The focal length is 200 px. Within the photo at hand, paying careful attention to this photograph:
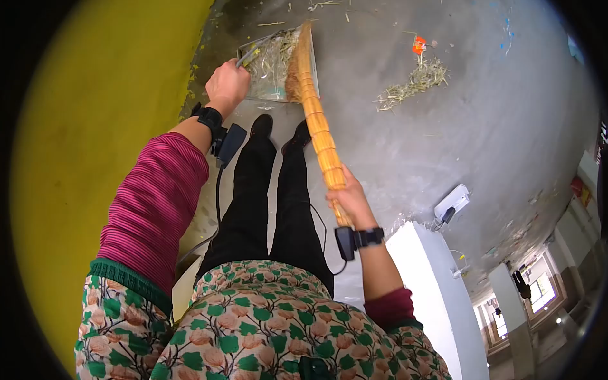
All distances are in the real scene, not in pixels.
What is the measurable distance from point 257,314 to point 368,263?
0.836 ft

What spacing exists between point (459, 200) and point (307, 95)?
1.376 m

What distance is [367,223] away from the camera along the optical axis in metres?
0.364

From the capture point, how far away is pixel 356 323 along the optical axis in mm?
179

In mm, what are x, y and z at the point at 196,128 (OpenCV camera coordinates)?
(-142, -81, 225)

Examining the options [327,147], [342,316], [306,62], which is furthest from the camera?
[306,62]

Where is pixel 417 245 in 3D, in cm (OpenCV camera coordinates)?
(71.4, 35.2, 107.1)

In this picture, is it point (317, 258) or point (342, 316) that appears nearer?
point (342, 316)

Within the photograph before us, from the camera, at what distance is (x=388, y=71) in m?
0.708

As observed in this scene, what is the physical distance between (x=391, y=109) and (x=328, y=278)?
0.793 metres

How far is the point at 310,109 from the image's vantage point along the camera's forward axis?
477 mm

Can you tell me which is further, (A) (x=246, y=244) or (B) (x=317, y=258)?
(B) (x=317, y=258)

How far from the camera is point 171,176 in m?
0.168

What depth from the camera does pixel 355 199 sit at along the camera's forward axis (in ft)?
1.252

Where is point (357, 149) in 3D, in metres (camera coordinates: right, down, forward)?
(0.273, -0.207, 0.982)

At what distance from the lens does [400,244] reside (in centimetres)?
120.3

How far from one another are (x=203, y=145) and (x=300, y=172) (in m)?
0.584

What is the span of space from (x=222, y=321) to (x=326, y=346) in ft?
0.323

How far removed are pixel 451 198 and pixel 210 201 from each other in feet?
5.448

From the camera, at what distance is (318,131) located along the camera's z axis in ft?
1.511

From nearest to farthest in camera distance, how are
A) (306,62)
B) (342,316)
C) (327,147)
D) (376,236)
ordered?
(342,316) → (376,236) → (327,147) → (306,62)

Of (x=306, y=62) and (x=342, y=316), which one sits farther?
(x=306, y=62)

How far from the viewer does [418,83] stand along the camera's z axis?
2.363ft
